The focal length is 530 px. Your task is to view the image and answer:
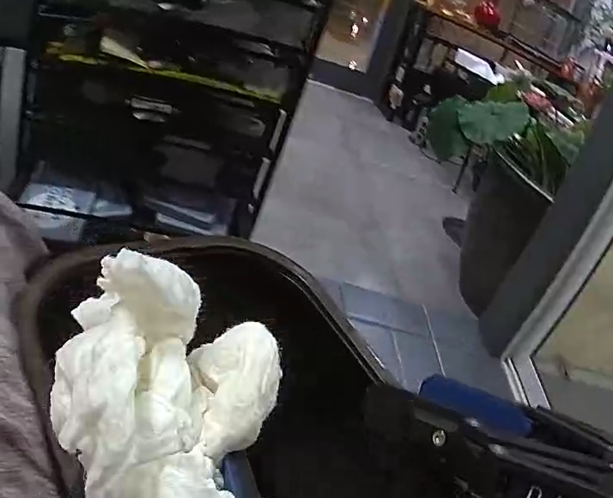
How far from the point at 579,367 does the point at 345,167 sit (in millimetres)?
1610

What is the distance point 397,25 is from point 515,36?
997 mm

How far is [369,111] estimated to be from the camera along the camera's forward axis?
13.116 ft

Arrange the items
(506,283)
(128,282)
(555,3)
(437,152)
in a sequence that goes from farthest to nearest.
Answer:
(555,3) > (437,152) > (506,283) > (128,282)

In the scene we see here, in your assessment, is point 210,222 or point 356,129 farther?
point 356,129

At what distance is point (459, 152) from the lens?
1937 millimetres

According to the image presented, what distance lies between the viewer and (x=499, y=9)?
3764mm

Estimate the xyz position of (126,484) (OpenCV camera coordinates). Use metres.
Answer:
(-0.036, 0.049, 0.096)

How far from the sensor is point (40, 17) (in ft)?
1.771

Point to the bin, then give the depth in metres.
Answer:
(338, 356), 0.348 metres

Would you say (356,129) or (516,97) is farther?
(356,129)

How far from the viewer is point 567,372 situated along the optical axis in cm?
155.4

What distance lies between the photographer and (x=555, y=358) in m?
1.534

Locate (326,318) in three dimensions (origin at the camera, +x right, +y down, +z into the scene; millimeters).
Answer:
(14, 47, 357)

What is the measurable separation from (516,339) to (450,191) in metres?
1.676

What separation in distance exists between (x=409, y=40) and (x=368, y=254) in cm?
256.9

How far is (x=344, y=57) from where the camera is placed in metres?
4.158

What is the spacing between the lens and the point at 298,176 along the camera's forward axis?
2470mm

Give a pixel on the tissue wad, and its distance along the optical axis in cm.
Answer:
(166, 434), 10.5 cm
